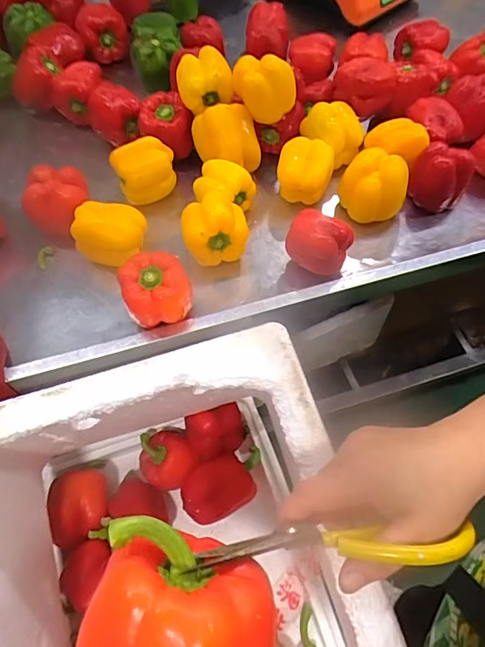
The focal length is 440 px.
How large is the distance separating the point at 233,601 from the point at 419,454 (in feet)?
0.486

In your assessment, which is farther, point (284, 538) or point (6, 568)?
point (6, 568)

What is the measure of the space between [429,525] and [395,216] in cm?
54.2

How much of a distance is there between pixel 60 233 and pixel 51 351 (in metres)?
0.199

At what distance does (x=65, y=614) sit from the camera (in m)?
0.565

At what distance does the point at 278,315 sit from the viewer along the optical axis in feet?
1.954

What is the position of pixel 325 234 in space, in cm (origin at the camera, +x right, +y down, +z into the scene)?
(11.1, -11.9, 59.5)

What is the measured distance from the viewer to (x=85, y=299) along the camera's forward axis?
634mm

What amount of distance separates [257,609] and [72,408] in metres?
0.247

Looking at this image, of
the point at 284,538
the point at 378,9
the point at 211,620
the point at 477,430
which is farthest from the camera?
the point at 378,9

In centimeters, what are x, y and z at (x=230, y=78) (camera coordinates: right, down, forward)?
(-1.8, -37.4, 67.8)

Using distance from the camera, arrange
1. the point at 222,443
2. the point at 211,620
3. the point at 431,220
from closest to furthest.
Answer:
the point at 211,620, the point at 222,443, the point at 431,220

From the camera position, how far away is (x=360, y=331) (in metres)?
1.060

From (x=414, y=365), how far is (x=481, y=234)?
0.647 metres

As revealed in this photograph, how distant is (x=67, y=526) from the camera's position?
61.7 centimetres

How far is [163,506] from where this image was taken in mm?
661

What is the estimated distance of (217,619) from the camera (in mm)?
219

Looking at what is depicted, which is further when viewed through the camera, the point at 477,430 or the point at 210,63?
the point at 210,63

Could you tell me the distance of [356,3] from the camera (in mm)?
960

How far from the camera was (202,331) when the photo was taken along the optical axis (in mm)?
584

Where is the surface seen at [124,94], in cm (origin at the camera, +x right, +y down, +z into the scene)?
(-19.9, -38.8, 75.0)

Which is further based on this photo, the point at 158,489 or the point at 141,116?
the point at 141,116

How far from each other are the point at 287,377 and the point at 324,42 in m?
0.708
